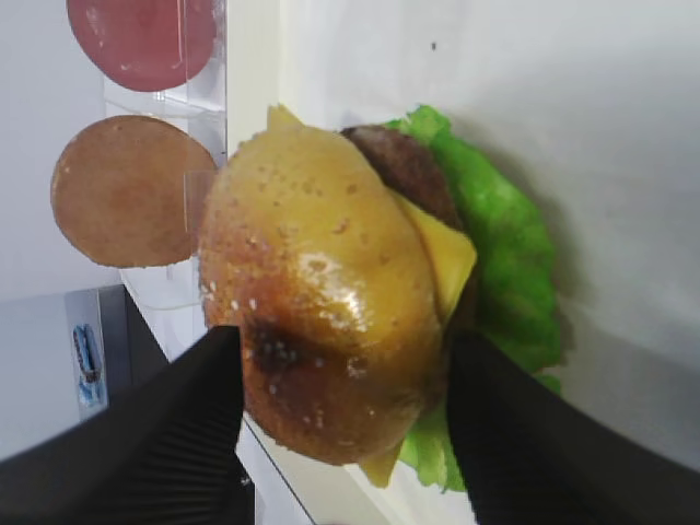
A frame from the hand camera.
camera-to-dark patty at 405,164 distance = 13.6 cm.
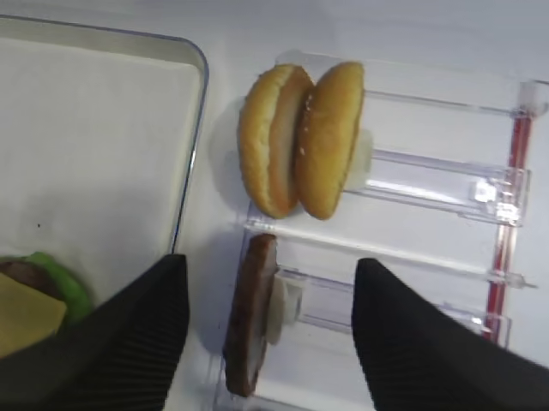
camera-to-bun halves at 300,139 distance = 23.5 cm.
